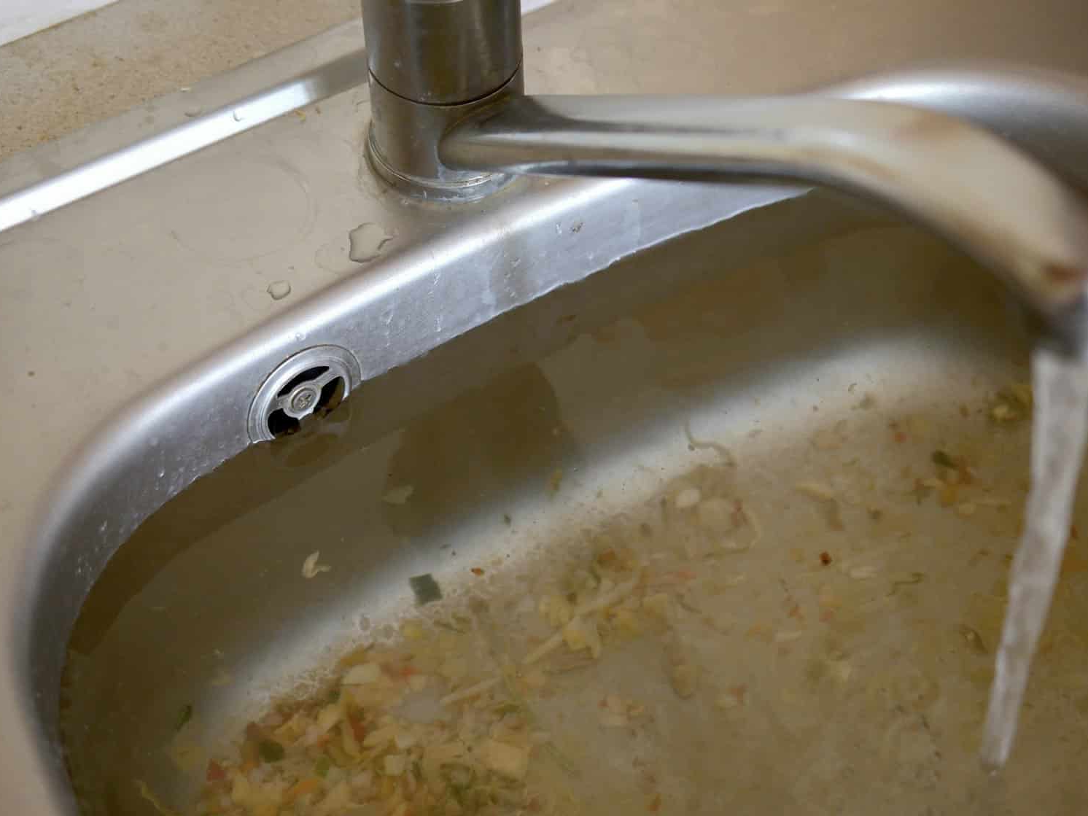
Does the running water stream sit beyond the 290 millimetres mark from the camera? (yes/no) yes
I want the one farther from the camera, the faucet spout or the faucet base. the faucet base
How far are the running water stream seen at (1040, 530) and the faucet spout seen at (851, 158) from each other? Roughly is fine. approx. 116 millimetres
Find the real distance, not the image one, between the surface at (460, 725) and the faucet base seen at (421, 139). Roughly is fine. approx. 205 millimetres
